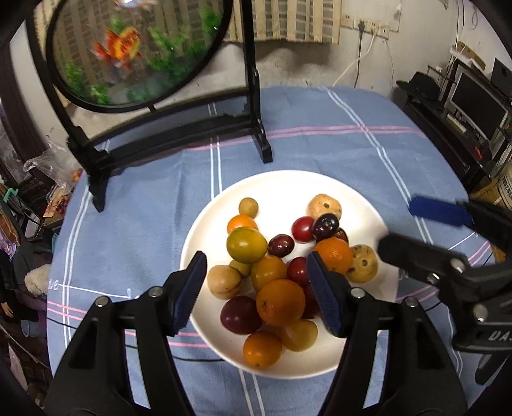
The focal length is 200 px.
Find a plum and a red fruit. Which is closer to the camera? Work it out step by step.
Plum: at (240, 315), depth ≈ 16.1 cm
Red fruit: at (302, 229), depth ≈ 22.2 cm
Compare the depths: 16.1 < 22.2
Closer: plum
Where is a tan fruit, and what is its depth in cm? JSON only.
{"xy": [325, 206], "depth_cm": 23.4}
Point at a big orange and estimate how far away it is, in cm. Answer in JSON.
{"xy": [280, 302], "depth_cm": 15.0}
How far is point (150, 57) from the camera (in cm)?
19.3
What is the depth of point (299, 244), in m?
0.236
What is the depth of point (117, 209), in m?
0.288
